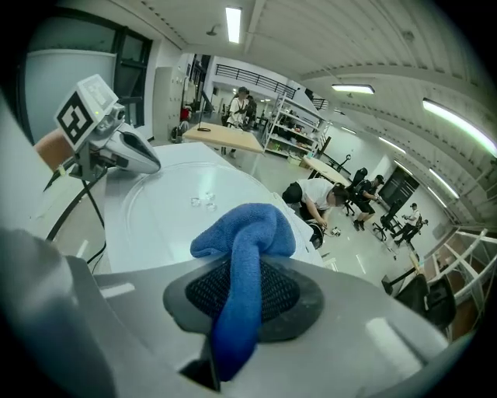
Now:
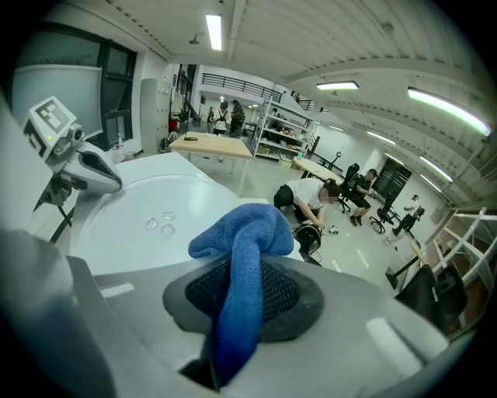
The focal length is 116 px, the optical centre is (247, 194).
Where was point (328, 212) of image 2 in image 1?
[333, 214]
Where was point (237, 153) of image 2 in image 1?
[248, 147]
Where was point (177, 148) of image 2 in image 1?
[190, 137]
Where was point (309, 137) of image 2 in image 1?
[320, 136]
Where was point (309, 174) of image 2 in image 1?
[317, 174]
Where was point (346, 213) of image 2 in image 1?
[350, 216]
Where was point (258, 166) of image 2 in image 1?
[267, 162]
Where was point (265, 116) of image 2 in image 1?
[278, 111]
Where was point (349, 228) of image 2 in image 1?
[351, 232]
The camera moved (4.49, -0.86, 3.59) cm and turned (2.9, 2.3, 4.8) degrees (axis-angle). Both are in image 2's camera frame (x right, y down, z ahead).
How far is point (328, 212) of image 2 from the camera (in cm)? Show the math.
Same point in image 1: (333, 214)
Lens distortion: too large to triangulate
Depth by eye ≈ 218.3 cm
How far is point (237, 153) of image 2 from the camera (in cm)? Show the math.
Same point in image 1: (248, 147)
Lens distortion: small
Without the rotation = (248, 147) rotated by (-2.9, -2.3, -4.8) degrees = (240, 154)
Parallax in x = 240 − 237 = 3 px, too small to triangulate
Depth by eye ≈ 135.3 cm
